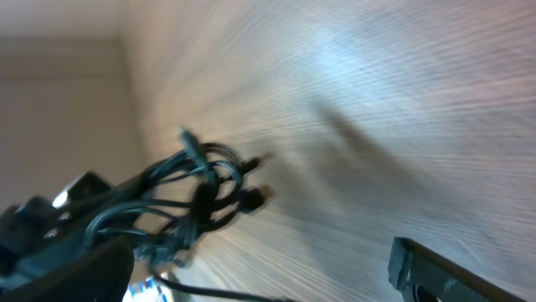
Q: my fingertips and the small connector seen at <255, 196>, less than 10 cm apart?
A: yes
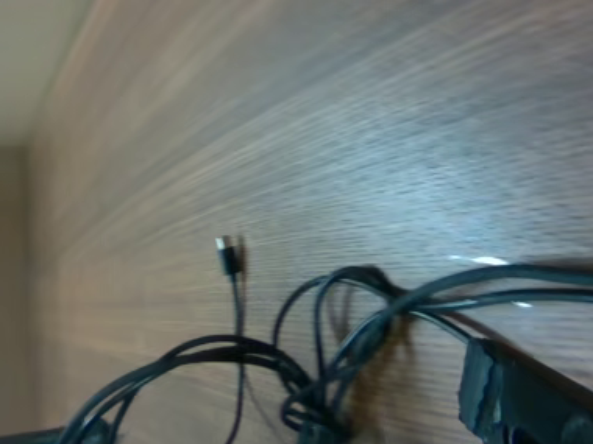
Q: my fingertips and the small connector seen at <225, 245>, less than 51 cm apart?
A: yes
